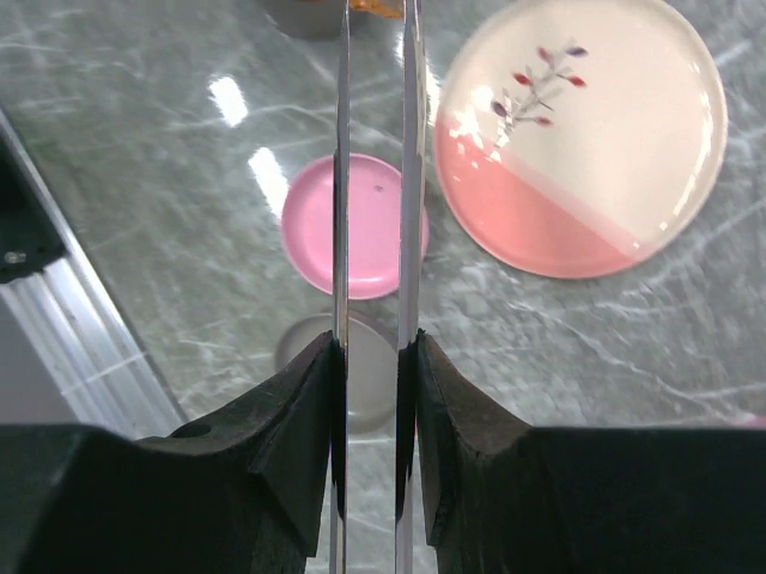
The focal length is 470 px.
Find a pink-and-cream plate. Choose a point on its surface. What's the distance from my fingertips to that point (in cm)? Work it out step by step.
Where the fingertips would meet: pixel (375, 343), depth ≈ 14.9 cm
Pink-and-cream plate: pixel (581, 124), depth ≈ 34.8 cm
Ahead = object depth − fingertip depth = 34.8 − 14.9 = 19.9 cm
Right of the fingertips ≈ 14.6 cm
Down from the fingertips ≈ -13.7 cm
Straight-line distance = √(ahead² + right² + down²) = √(19.9² + 14.6² + (-13.7)²) = 28.2 cm
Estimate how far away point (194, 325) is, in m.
0.409
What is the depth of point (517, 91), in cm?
34.8
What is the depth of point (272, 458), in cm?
6.7
